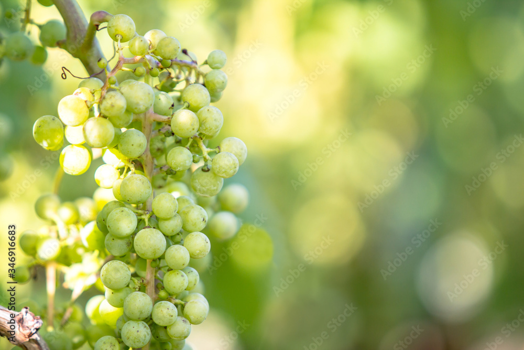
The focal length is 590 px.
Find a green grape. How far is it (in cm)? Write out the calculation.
Location: (48, 131)
Opposite edges: (42, 116), (54, 147)
Apparent size = √((54 − 42)² + (147 − 116)²) = 33 px
Physical size ≈ 1.4 cm
Distance = focal length × physical size / apparent size = 590 × 1.4 / 33 = 25.0 cm
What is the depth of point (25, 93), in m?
0.36
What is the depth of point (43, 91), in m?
0.36
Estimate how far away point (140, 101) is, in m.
0.23
